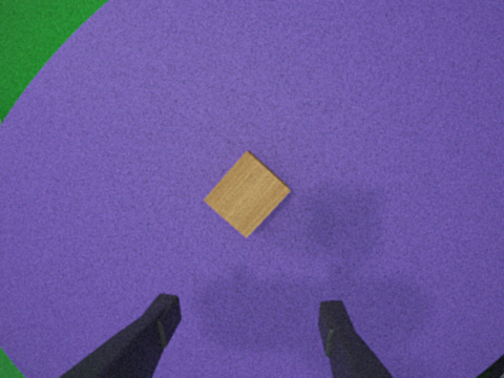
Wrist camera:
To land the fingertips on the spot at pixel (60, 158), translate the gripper 7 inches left, 3 inches up and 4 inches forward.
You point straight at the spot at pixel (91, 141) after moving 6 inches left and 3 inches up.
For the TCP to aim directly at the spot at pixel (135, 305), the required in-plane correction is 5 inches left and 3 inches down.
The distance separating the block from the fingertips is 4 inches.
